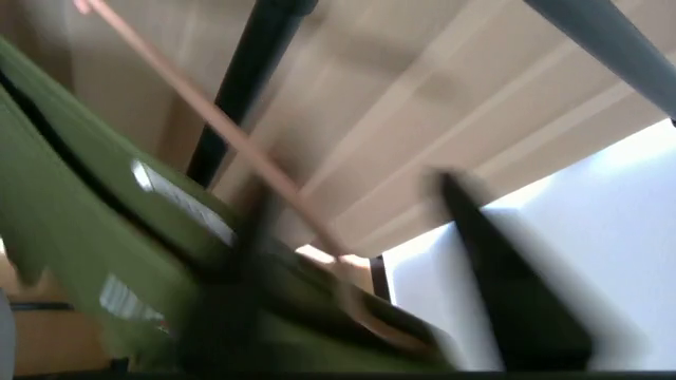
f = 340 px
the spot at x=646, y=183 observed depth = 681 mm.
3D dist the spot at x=518, y=25 to the spot at x=418, y=254 = 892 mm.
estimated depth of the spot at x=565, y=264 = 799 mm.
range to the spot at x=418, y=254 = 1197 mm.
measured depth of the spot at x=596, y=172 = 749 mm.
the spot at x=592, y=94 depth (from camera) = 564 mm.
the spot at x=295, y=71 z-depth = 429 mm.
the spot at x=518, y=25 camera depth = 418 mm.
